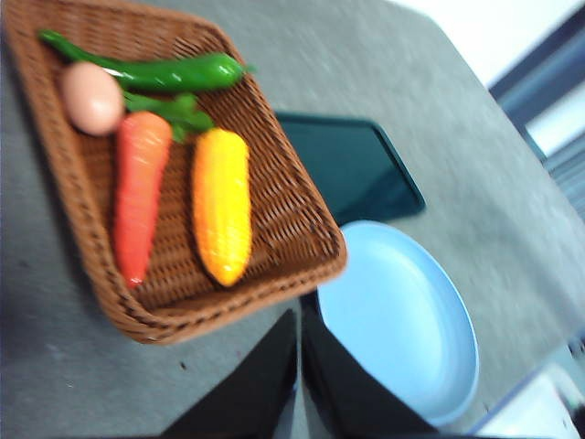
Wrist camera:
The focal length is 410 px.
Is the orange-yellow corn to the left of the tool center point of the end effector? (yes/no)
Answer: Yes.
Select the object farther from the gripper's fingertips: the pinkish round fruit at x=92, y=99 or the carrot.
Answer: pinkish round fruit
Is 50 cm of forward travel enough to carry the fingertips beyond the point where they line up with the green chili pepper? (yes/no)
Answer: Yes.
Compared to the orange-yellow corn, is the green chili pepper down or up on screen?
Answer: up
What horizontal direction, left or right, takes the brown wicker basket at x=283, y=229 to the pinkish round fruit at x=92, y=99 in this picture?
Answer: left
